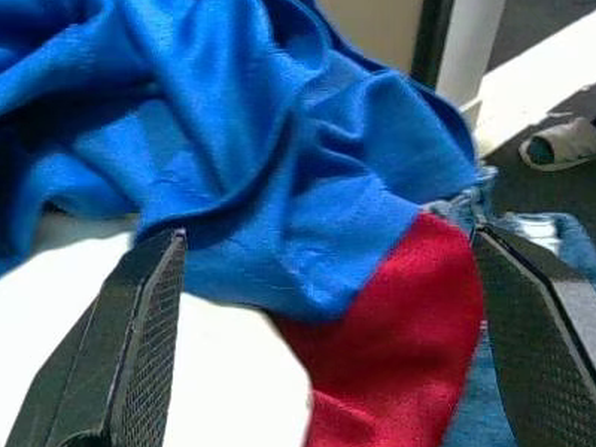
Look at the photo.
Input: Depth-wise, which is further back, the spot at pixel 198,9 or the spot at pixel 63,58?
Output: the spot at pixel 198,9
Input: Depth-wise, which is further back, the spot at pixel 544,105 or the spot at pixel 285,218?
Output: the spot at pixel 544,105
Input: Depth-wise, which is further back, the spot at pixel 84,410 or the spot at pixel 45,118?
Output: the spot at pixel 45,118
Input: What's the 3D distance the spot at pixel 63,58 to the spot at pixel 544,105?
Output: approx. 1369 millimetres
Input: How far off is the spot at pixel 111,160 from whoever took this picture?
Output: approx. 156 millimetres
